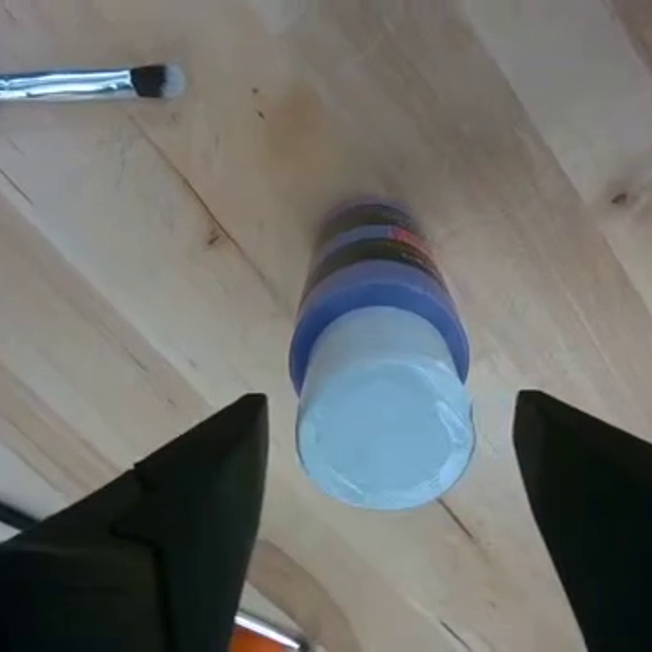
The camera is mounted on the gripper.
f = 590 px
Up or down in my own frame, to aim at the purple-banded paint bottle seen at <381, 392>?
up
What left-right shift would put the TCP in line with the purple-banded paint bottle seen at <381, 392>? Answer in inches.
0.2 inches to the left
